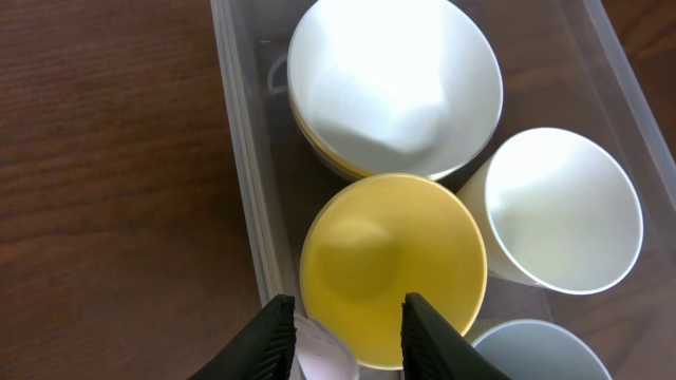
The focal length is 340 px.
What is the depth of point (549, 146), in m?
0.173
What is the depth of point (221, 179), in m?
0.223
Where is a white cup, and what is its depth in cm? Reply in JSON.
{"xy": [547, 196], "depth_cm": 19.7}
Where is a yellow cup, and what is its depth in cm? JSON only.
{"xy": [393, 212], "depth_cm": 15.7}
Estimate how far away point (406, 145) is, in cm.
23.0
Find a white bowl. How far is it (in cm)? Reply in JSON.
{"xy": [395, 82], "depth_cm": 23.2}
